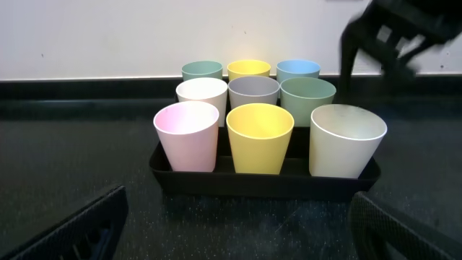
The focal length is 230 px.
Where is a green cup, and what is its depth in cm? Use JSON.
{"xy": [310, 91], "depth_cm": 35.4}
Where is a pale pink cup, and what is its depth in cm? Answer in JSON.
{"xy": [185, 121], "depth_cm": 29.8}
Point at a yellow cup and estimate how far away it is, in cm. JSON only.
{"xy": [258, 122], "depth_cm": 30.1}
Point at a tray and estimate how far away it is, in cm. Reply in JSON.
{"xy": [292, 184], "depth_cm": 26.1}
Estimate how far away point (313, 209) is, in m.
0.264
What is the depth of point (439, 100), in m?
0.465
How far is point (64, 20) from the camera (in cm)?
45.0
